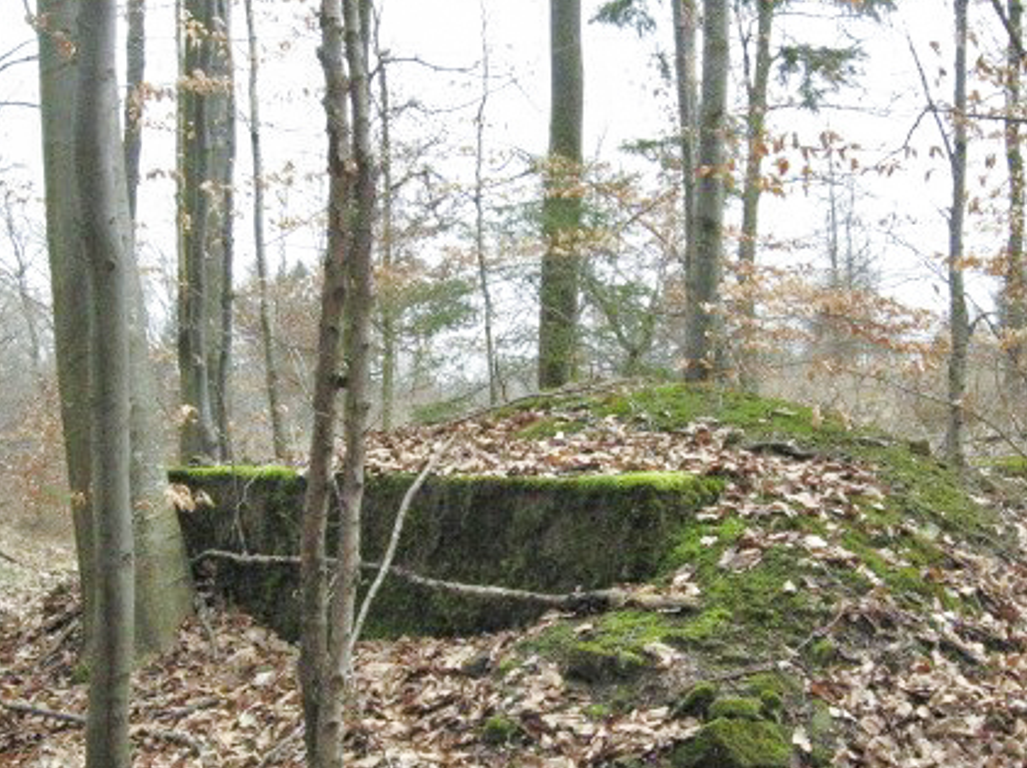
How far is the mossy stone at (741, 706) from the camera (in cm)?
463.3
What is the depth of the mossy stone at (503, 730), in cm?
493.0
